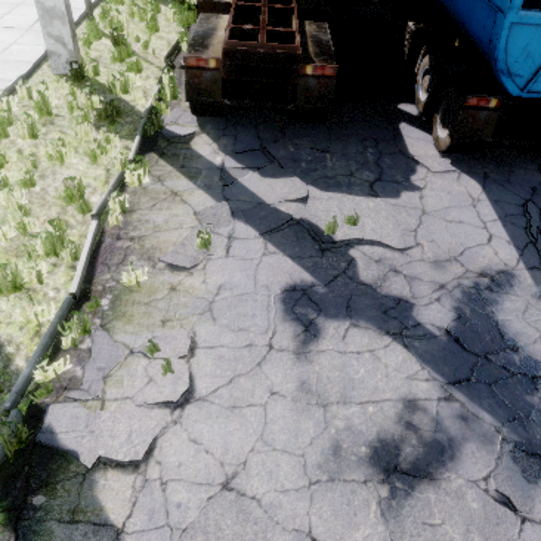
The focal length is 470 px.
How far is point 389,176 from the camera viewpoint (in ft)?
27.6

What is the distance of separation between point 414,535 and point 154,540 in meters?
2.30

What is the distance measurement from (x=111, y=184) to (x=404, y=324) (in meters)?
4.95

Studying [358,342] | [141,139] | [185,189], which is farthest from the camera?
[141,139]

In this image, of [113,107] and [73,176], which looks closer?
[73,176]

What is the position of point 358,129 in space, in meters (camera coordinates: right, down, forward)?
(1.84, -2.97, 9.52)

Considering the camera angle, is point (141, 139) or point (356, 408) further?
point (141, 139)

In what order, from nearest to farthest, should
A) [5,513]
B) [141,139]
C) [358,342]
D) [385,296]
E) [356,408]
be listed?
1. [5,513]
2. [356,408]
3. [358,342]
4. [385,296]
5. [141,139]

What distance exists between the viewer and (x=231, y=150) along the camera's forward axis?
870cm

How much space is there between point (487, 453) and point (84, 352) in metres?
4.50

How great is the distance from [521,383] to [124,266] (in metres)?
5.20

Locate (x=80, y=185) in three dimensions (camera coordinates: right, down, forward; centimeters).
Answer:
(-293, -135, 730)

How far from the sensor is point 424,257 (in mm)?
7005

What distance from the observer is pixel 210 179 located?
8025 millimetres

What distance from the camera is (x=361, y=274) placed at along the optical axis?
22.0 feet

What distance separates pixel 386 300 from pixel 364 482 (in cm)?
237

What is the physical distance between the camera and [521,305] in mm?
6470

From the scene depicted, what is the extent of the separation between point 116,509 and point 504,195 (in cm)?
750

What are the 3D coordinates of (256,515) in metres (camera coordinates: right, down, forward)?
(-0.12, 2.18, 4.57)

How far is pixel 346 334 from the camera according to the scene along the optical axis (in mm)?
5981

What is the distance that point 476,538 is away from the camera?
4.51 meters

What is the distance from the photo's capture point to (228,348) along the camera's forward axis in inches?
227

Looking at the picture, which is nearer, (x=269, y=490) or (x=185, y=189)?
(x=269, y=490)
